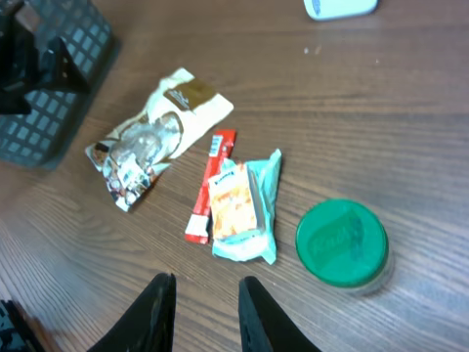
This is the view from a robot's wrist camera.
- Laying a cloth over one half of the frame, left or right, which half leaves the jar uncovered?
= left
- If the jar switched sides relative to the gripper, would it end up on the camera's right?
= no
